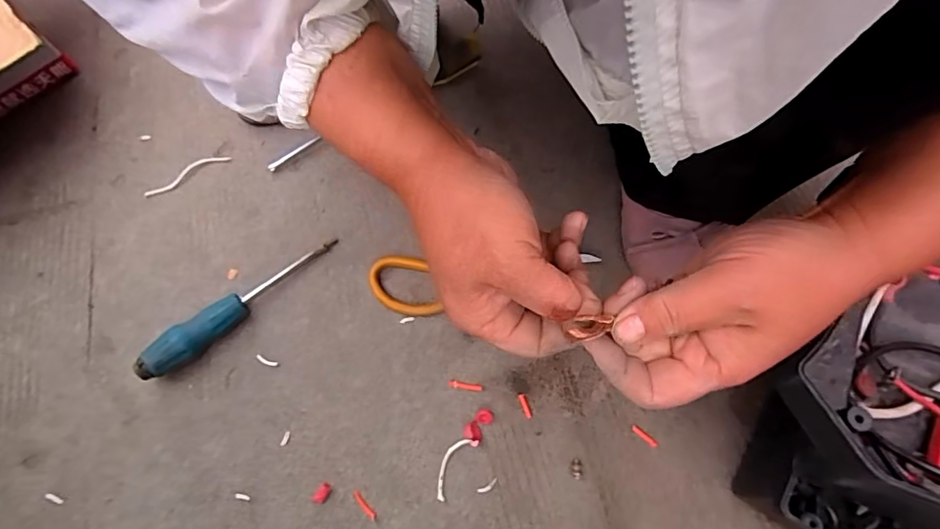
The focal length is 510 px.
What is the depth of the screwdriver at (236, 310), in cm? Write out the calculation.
Edge pixels: (135, 374), (338, 239)
Real size parallel to the image plane ≈ 21.6 cm
Apparent size = √((338 − 135)² + (374 − 239)²) = 244 px
Depth = focal length × real size ÷ apparent size = 510 × 21.6 ÷ 244 = 45.1 cm
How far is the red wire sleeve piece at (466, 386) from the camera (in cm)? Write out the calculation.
Edge pixels: (448, 383), (483, 389)
Real size parallel to the image plane ≈ 3.0 cm
Apparent size = √((483 − 448)² + (389 − 383)²) = 36 px
Depth = focal length × real size ÷ apparent size = 510 × 3.0 ÷ 36 = 42.5 cm
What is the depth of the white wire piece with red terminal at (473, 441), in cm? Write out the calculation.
Edge pixels: (490, 409), (436, 498)
Real size parallel to the image plane ≈ 8.3 cm
Apparent size = √((490 − 436)² + (498 − 409)²) = 104 px
Depth = focal length × real size ÷ apparent size = 510 × 8.3 ÷ 104 = 40.7 cm
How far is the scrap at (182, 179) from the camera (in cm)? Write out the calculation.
Edge pixels: (144, 197), (226, 156)
Real size parallel to the image plane ≈ 9.4 cm
Apparent size = √((226 − 144)² + (197 − 156)²) = 92 px
Depth = focal length × real size ÷ apparent size = 510 × 9.4 ÷ 92 = 52.1 cm
